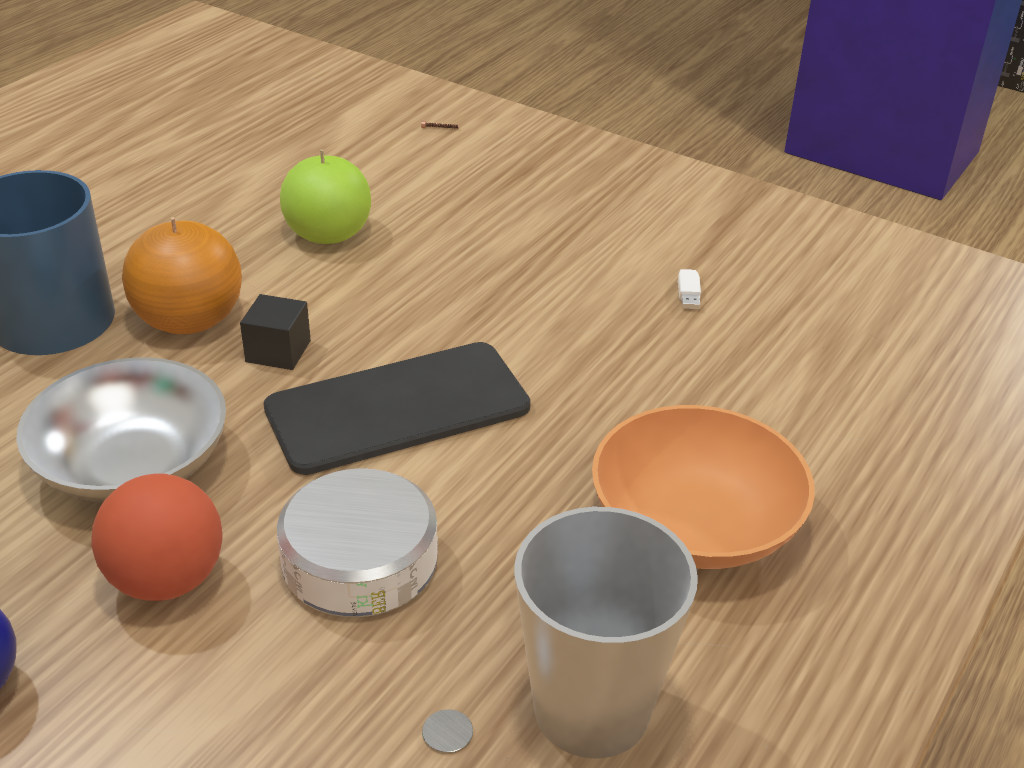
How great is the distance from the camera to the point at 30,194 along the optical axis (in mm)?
853

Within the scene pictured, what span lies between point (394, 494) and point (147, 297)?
240 mm

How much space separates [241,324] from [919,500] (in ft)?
1.42

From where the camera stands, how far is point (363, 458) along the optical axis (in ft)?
2.51

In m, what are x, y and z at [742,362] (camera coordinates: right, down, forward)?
(0.154, -0.014, 0.851)

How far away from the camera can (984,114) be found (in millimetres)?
2575

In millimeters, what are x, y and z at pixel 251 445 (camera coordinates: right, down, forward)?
(-158, 37, 776)

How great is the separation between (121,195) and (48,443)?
0.31 m

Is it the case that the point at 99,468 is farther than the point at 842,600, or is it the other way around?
the point at 99,468

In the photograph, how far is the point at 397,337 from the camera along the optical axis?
0.86m

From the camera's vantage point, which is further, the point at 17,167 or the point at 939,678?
the point at 17,167

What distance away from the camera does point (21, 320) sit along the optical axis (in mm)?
822

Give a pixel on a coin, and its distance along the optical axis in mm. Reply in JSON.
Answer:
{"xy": [447, 731], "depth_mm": 616}

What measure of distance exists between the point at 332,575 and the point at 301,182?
361mm

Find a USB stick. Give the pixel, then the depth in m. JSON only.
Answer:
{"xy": [689, 289], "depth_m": 0.900}

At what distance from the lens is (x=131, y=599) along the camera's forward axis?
0.68m

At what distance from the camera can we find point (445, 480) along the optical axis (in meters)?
0.76

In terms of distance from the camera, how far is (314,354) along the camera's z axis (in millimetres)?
847

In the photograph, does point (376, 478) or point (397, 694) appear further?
point (376, 478)
